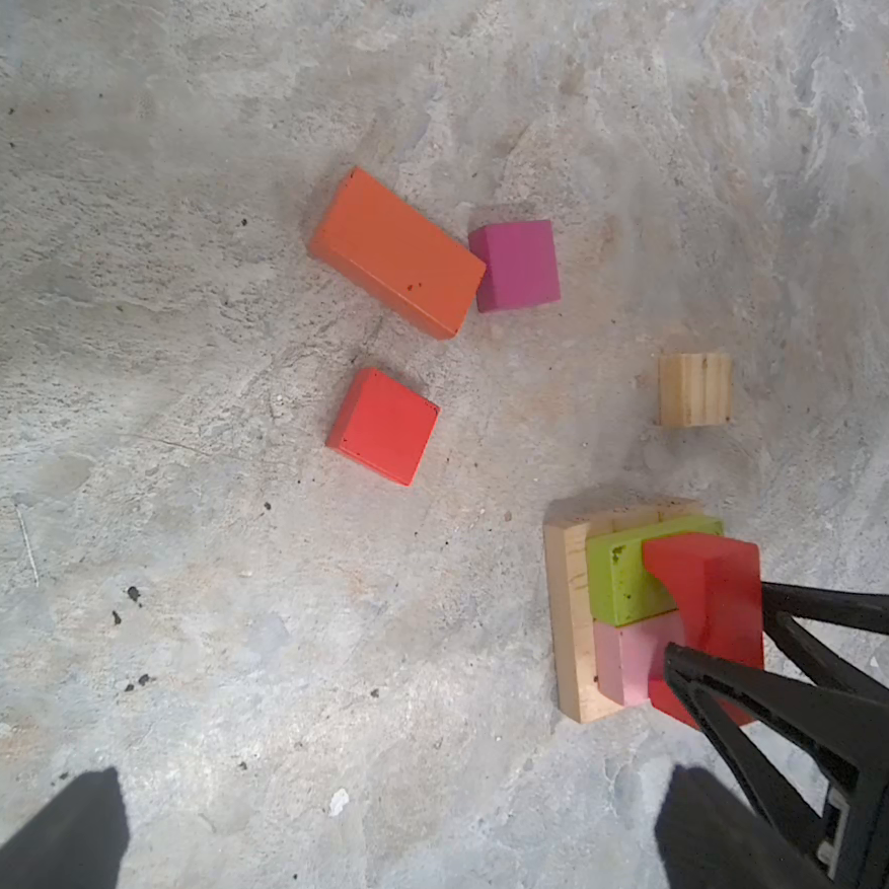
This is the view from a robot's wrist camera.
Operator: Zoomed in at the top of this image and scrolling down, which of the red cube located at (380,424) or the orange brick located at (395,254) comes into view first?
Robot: The orange brick.
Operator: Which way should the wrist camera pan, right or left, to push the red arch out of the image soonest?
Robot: Left.
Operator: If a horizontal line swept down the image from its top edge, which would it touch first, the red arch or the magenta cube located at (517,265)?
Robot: The magenta cube.
